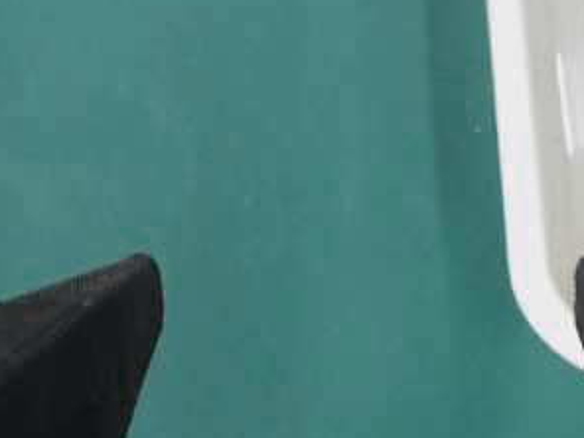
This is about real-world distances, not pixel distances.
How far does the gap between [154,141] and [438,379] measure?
10.9 centimetres

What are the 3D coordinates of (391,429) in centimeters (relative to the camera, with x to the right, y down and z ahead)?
(2.6, 5.5, 33.3)

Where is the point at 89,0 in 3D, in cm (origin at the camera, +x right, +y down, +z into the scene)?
(-6.2, -6.7, 40.2)

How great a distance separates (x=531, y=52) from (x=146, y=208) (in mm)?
116

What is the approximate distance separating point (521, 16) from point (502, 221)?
5.9 centimetres

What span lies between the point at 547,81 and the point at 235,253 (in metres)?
0.108

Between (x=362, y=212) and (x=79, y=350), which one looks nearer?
(x=79, y=350)

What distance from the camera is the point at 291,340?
34.6 centimetres

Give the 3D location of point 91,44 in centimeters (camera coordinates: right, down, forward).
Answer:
(-6.0, -5.3, 39.4)

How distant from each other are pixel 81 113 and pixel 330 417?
0.389 ft

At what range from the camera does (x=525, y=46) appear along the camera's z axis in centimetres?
34.4

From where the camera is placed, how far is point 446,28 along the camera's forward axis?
1.310 feet

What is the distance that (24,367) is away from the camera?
11.4cm

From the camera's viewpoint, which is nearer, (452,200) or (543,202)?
(543,202)

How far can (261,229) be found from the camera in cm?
36.3

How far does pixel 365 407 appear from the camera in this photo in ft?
1.104

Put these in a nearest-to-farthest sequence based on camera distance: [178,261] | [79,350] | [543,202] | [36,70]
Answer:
[79,350] → [543,202] → [178,261] → [36,70]

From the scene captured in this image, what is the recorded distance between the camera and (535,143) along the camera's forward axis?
32.9 cm

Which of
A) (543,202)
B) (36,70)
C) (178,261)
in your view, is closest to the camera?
(543,202)

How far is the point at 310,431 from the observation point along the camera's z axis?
0.333m

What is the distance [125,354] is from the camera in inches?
5.62

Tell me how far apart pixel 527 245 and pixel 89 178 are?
12.8 centimetres

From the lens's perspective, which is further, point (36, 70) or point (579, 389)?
point (36, 70)
